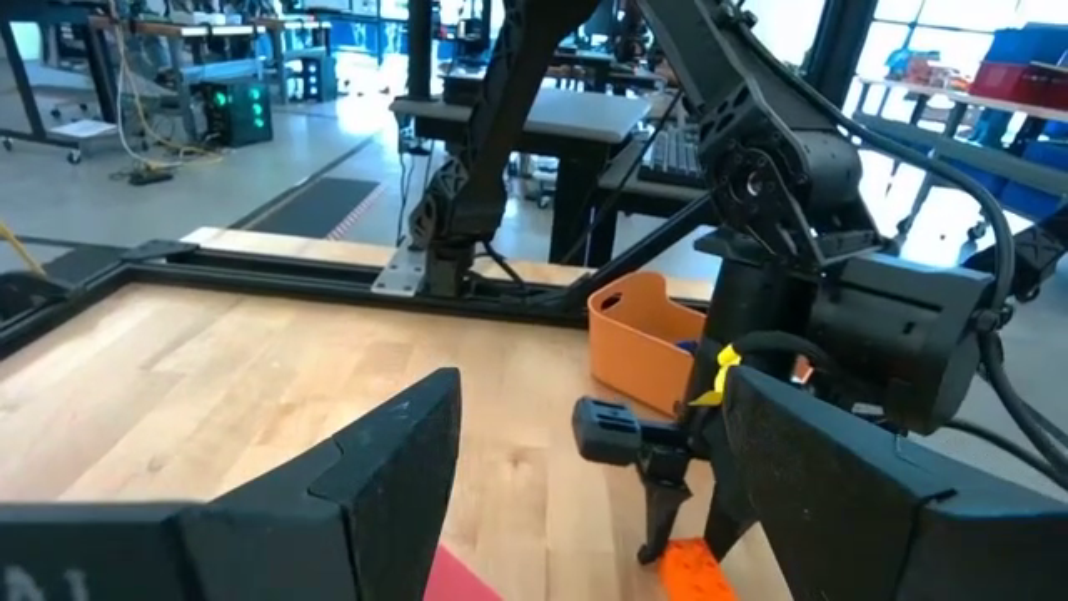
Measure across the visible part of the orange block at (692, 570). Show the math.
Physical size ≈ 3.7 cm
Edge pixels: (659, 570), (720, 570)
Apparent size = 720 - 659 = 61 px
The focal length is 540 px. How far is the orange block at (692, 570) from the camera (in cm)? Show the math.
Depth = focal length · physical size / apparent size = 540 · 3.7 / 61 = 32.8 cm
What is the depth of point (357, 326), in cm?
58.7
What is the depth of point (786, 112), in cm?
28.1
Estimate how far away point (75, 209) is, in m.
2.934
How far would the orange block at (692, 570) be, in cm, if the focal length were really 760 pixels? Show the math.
Depth = focal length · physical size / apparent size = 760 · 3.7 / 61 = 46.1 cm
